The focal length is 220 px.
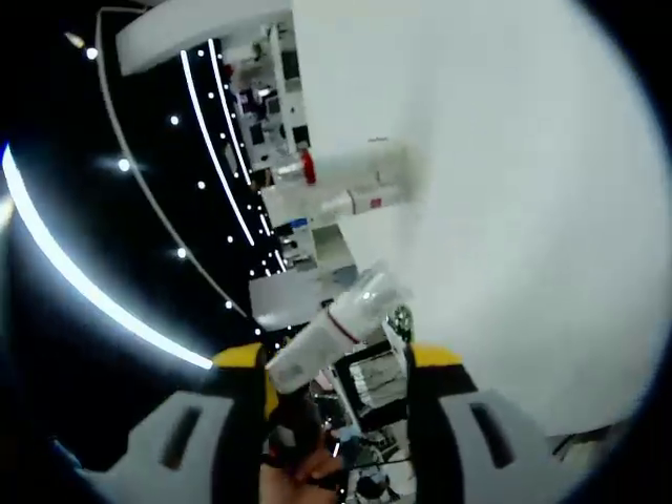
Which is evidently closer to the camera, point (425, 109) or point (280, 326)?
point (425, 109)

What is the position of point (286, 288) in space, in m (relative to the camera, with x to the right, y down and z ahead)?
(-1.146, 0.871, 4.891)

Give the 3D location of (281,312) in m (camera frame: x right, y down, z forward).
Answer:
(-1.199, 1.375, 4.619)

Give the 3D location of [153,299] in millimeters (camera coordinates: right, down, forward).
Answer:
(-2336, 637, 2040)

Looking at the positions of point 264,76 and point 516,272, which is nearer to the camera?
point 516,272

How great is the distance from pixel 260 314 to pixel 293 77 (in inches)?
182.78

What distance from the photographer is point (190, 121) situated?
330.4cm

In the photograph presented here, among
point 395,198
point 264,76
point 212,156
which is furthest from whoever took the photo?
point 212,156

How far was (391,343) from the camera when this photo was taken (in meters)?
0.556

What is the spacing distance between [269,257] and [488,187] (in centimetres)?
569.1

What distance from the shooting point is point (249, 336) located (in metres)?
4.391

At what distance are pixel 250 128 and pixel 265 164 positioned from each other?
3.500 feet

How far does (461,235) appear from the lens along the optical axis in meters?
0.195

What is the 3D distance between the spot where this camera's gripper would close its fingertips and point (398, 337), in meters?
0.410

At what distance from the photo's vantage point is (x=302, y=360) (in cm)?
12.2

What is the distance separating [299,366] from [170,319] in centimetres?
322.0

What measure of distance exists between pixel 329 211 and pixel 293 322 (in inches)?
204.34

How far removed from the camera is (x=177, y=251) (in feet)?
7.848

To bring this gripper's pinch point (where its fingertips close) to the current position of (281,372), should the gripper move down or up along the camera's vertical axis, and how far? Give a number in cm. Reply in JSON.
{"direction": "down", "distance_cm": 2.5}

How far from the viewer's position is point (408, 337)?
0.412 m

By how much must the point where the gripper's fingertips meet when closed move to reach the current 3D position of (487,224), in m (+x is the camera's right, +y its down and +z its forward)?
(0.118, -0.078, 0.027)

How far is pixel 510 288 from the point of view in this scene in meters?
0.140

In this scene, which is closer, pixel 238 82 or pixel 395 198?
pixel 395 198

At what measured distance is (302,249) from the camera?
375.3cm

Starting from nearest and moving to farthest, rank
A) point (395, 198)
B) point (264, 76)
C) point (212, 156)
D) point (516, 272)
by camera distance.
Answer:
point (516, 272)
point (395, 198)
point (264, 76)
point (212, 156)

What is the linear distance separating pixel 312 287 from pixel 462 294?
4704mm

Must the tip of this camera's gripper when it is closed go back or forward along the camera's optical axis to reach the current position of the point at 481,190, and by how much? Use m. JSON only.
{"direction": "forward", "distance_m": 0.023}
